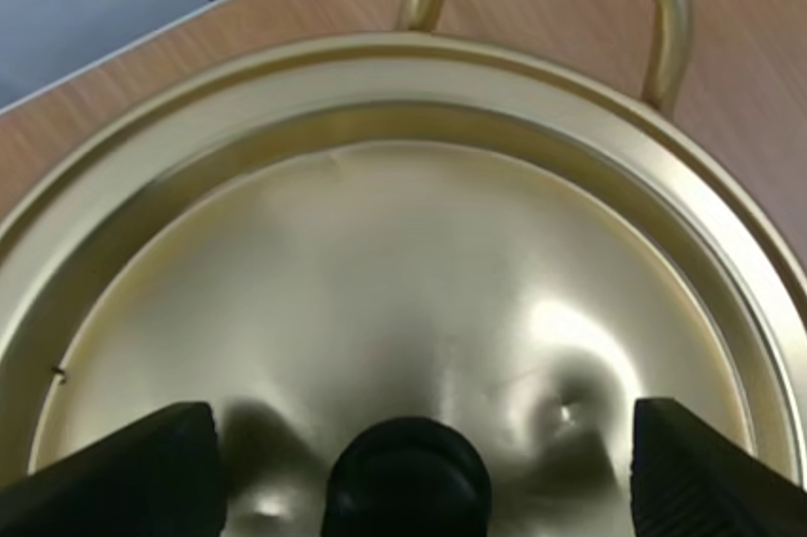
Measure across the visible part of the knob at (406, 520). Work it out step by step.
True size ≈ 2.6 cm
Opposite edges: (325, 509), (487, 531)
Size in pixels = sqrt((487 - 325)^2 + (531 - 509)^2) = 163 px
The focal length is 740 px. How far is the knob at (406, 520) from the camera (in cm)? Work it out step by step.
Distance = focal length * true size / size in pixels = 740 * 2.6 / 163 = 11.8 cm
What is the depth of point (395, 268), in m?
0.14
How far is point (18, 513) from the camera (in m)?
0.08
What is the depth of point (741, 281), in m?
0.14
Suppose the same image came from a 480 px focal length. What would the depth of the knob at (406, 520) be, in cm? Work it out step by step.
Distance = focal length * true size / size in pixels = 480 * 2.6 / 163 = 7.7 cm
